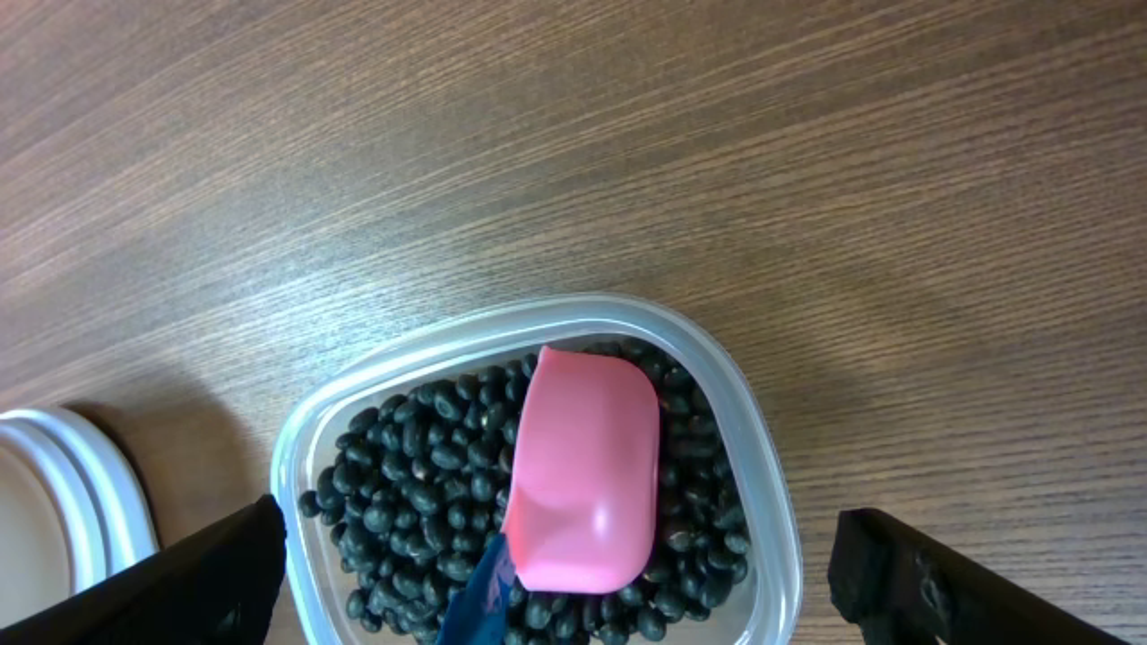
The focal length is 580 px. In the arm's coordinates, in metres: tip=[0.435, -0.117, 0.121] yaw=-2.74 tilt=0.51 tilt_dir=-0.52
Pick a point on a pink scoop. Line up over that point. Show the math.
Pink scoop: at (579, 522)
Where the gripper would land: (654, 432)
Error right in the image: about -0.017 m
Error up in the image: about -0.021 m
Image right, in the arm's axes = (cos(yaw), sin(yaw)) = (cos(-2.74), sin(-2.74)) = (-0.920, -0.391)
Image up, in the arm's axes = (-sin(yaw), cos(yaw)) = (0.391, -0.920)
Move = error right * image right + error up * image up = -0.017 * (-0.920, -0.391) + (-0.021) * (0.391, -0.920) = (0.007, 0.026) m
Target = tip + move = (0.435, -0.117) + (0.007, 0.026) = (0.442, -0.091) m
Length of the move = sqrt(0.007^2 + 0.026^2) = 0.027 m
Lined up before moving (within 0.02 m)? 0.027 >= 0.02, so no
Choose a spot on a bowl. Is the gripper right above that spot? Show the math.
Bowl: at (504, 332)
Where the gripper would land: (654, 432)
Error right in the image: about -0.042 m
Error up in the image: about 0.030 m
Image right, in the arm's axes = (cos(yaw), sin(yaw)) = (cos(-2.74), sin(-2.74)) = (-0.920, -0.391)
Image up, in the arm's axes = (-sin(yaw), cos(yaw)) = (0.391, -0.920)
Move = error right * image right + error up * image up = -0.042 * (-0.920, -0.391) + 0.030 * (0.391, -0.920) = (0.050, -0.011) m
Target = tip + move = (0.435, -0.117) + (0.050, -0.011) = (0.485, -0.128) m
Length of the move = sqrt(0.050^2 + (-0.011)^2) = 0.051 m
Lined up (within 0.02 m)? 0.051 >= 0.02, so no
